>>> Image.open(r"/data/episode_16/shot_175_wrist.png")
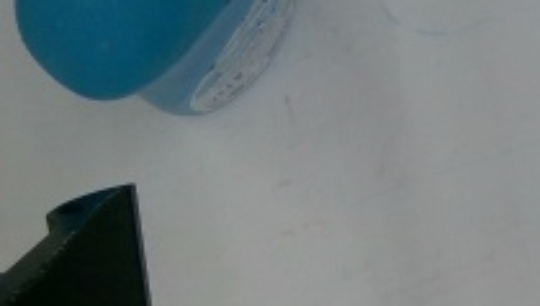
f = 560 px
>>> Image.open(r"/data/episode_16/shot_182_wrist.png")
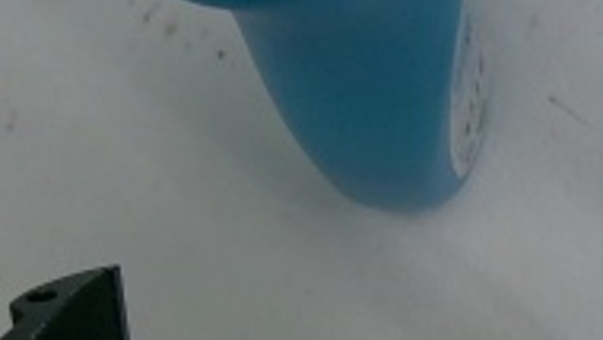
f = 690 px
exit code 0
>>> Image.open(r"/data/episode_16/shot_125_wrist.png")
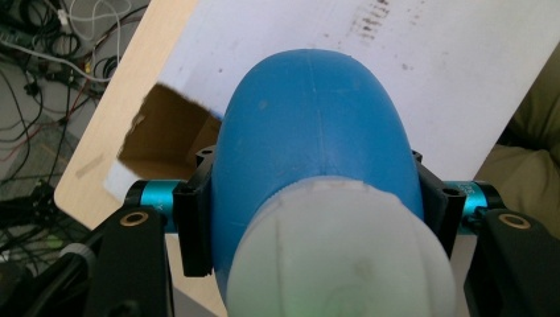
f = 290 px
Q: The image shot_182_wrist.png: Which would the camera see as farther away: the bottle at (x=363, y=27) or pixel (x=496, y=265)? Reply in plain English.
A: It would be pixel (x=496, y=265).
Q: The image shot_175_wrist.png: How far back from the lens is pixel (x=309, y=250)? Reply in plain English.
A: Approximately 31cm.
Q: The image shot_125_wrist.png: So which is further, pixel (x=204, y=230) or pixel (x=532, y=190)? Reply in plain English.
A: Pixel (x=532, y=190) is further.
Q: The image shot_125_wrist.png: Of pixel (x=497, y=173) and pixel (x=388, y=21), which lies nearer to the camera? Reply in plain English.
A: Pixel (x=388, y=21) is closer.
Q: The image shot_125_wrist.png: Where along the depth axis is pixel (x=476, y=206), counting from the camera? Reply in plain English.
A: I'd estimate 9cm.
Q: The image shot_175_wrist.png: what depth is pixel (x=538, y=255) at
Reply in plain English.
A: 30cm, roughly.
